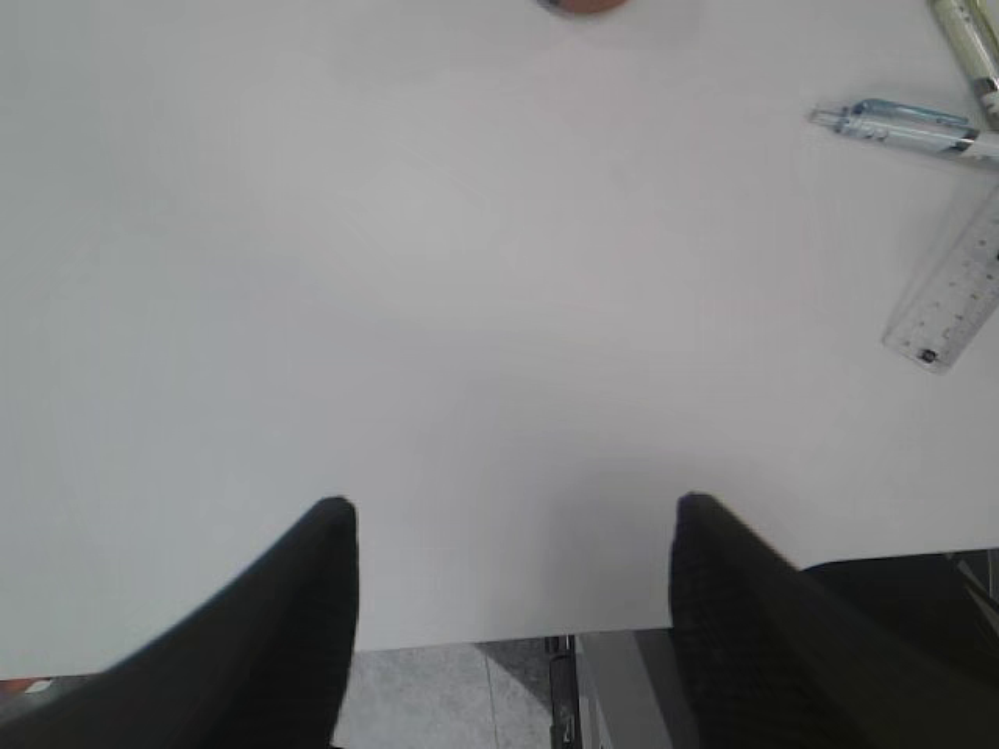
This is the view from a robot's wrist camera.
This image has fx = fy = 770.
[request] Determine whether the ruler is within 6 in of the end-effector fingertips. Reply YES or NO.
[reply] NO
